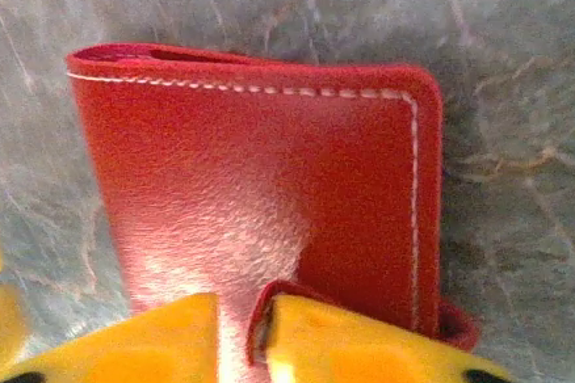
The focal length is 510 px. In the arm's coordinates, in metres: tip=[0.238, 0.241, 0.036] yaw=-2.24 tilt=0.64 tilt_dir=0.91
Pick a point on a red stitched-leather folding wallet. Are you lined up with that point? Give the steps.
Red stitched-leather folding wallet: at (250, 173)
Going straight down, the gripper lands at: (255, 313)
Gap right in the picture ≈ -0.004 m
Gap up in the picture ≈ 0.026 m
Picture right, in the arm's axes = (cos(yaw), sin(yaw)) = (cos(-2.24), sin(-2.24)) = (-0.620, -0.784)
Picture up, in the arm's axes = (-sin(yaw), cos(yaw)) = (0.784, -0.620)
Move = gap right × picture right + gap up × picture up = -0.004 × (-0.620, -0.784) + 0.026 × (0.784, -0.620) = (0.023, -0.013) m
New position = tip + move = (0.238, 0.241) + (0.023, -0.013) = (0.261, 0.228) m
Distance to move = √(0.023² + (-0.013)²) = 0.026 m
Lined up (within 0.02 m)? 0.026 ≥ 0.02, so no
